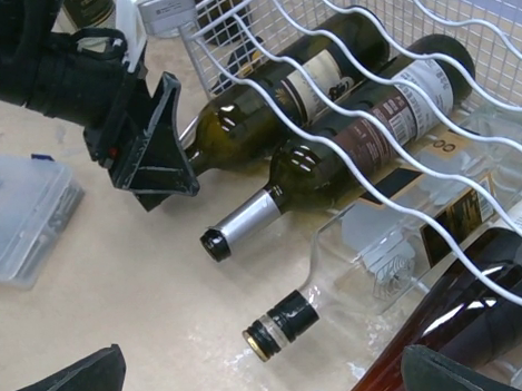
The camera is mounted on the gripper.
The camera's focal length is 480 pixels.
**To guide a person at the camera from the wine bottle at pixel (377, 248) to the black cap at pixel (292, 315), do I say go left or right?**
left

**If a tracker's offset is estimated x minus true x (rightward positive), and it put the estimate on the wine bottle at pixel (377, 248) when the truth was the black cap at pixel (292, 315), is the offset negative or positive?**
positive

